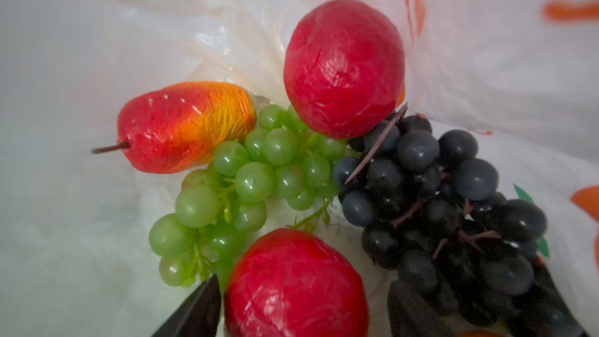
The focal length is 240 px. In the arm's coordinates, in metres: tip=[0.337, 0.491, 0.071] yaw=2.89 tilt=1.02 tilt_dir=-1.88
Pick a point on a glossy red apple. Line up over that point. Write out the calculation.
Glossy red apple: pixel (295, 316)
Spot straight below the gripper: (306, 295)
Gap right in the image ≈ -0.005 m
Gap up in the image ≈ -0.008 m
Image right, in the arm's axes = (cos(yaw), sin(yaw)) = (cos(2.89), sin(2.89)) = (-0.969, 0.249)
Image up, in the arm's axes = (-sin(yaw), cos(yaw)) = (-0.249, -0.969)
Move = gap right × image right + gap up × image up = -0.005 × (-0.969, 0.249) + (-0.008) × (-0.249, -0.969) = (0.007, 0.007) m
New position = tip + move = (0.337, 0.491) + (0.007, 0.007) = (0.344, 0.498) m
Distance to move = √(0.007² + 0.007²) = 0.010 m
Lined up to begin with (within 0.02 m)? 0.010 < 0.02, so yes
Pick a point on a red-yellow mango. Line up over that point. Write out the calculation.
Red-yellow mango: pixel (185, 125)
Spot straight below the gripper: (306, 295)
Gap right in the image ≈ -0.061 m
Gap up in the image ≈ 0.067 m
Image right, in the arm's axes = (cos(yaw), sin(yaw)) = (cos(2.89), sin(2.89)) = (-0.969, 0.249)
Image up, in the arm's axes = (-sin(yaw), cos(yaw)) = (-0.249, -0.969)
Move = gap right × image right + gap up × image up = -0.061 × (-0.969, 0.249) + 0.067 × (-0.249, -0.969) = (0.042, -0.080) m
New position = tip + move = (0.337, 0.491) + (0.042, -0.080) = (0.379, 0.411) m
Distance to move = √(0.042² + (-0.080)²) = 0.090 m
Lined up to begin with (within 0.02 m)? 0.090 ≥ 0.02, so no
